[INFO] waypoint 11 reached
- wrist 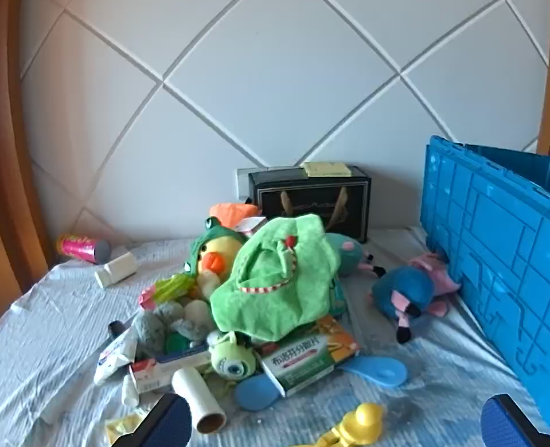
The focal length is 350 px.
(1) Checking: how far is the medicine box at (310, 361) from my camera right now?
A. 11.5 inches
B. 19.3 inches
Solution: B
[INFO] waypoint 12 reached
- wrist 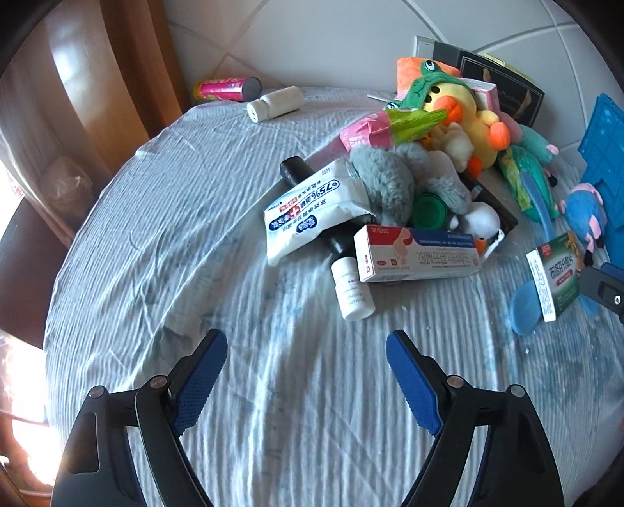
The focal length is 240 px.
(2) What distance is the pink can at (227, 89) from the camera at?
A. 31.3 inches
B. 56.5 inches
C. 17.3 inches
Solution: C
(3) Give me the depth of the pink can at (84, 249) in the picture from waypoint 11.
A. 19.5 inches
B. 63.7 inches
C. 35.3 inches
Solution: C
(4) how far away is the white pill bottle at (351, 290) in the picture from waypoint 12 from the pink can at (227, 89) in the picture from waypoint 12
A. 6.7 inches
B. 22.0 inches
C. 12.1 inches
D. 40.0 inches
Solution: B
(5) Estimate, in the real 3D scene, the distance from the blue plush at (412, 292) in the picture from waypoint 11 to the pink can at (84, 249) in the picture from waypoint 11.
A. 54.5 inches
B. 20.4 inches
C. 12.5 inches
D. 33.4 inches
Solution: D
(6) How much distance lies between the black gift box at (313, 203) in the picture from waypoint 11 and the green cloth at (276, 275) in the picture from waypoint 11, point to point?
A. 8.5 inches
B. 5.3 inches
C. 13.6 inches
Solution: C
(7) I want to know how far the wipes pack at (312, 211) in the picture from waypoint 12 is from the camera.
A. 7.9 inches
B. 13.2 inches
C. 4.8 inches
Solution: A
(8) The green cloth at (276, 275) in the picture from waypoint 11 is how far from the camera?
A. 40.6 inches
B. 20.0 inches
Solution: B
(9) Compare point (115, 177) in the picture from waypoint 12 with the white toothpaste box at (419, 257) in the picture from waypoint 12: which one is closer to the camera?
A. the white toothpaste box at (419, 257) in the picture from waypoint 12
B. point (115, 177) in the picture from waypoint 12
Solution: A
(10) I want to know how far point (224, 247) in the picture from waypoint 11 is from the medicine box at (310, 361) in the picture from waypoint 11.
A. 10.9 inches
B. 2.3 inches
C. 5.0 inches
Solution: A
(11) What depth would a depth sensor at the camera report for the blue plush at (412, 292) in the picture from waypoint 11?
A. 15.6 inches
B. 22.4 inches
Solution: B
